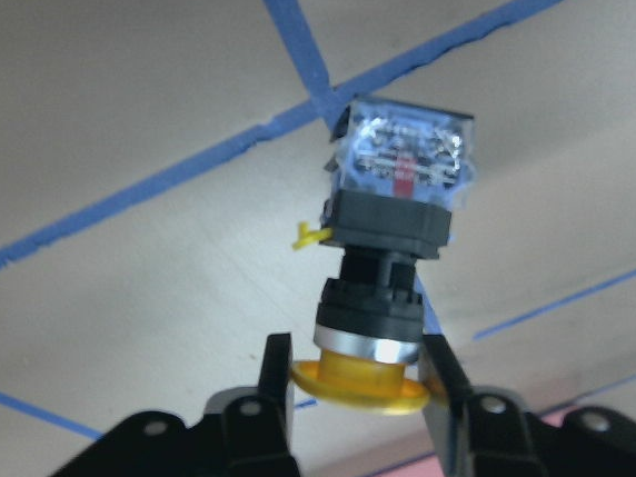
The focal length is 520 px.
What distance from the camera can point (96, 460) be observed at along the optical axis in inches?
3.72

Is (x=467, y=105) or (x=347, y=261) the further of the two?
(x=467, y=105)

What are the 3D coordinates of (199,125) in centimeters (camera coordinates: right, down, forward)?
(-4.3, -4.2, 19.1)

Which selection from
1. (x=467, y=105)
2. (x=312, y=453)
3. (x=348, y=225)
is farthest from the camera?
(x=312, y=453)

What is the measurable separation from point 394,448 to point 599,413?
454mm

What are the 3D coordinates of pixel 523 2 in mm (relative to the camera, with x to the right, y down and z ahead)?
(73, -84, 184)

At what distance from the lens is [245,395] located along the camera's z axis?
0.119 m

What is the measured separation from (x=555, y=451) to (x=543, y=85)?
6.31 inches

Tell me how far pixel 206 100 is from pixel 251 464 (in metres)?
0.134

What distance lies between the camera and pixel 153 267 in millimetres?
242

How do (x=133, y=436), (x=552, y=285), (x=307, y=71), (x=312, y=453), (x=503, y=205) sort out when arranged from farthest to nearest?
1. (x=312, y=453)
2. (x=552, y=285)
3. (x=503, y=205)
4. (x=307, y=71)
5. (x=133, y=436)

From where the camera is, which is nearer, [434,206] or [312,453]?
[434,206]

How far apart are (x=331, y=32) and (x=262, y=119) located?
0.041 meters

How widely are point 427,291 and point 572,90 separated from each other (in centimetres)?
14.0

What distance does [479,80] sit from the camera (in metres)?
0.205

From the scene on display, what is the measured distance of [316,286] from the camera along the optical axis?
283 millimetres

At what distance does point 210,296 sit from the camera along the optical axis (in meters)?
0.268

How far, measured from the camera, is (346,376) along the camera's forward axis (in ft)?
0.428

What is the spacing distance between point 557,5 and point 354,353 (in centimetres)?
15.1

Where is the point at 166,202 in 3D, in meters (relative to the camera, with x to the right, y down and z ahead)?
(-0.063, -0.015, 0.215)

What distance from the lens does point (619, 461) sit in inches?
3.62

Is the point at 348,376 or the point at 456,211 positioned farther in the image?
the point at 456,211

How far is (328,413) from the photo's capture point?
41.7 cm
